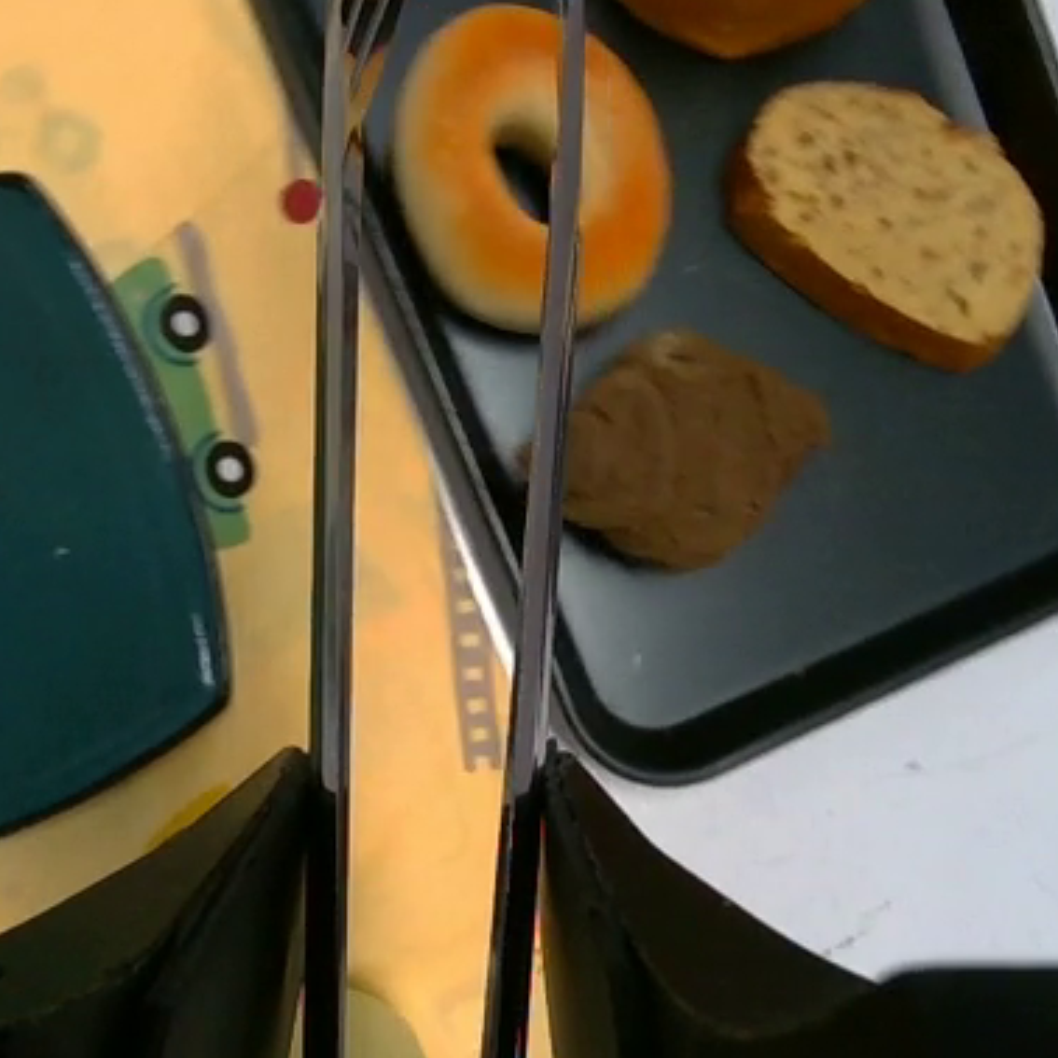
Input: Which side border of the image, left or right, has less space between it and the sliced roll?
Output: right
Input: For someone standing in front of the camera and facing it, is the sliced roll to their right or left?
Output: left
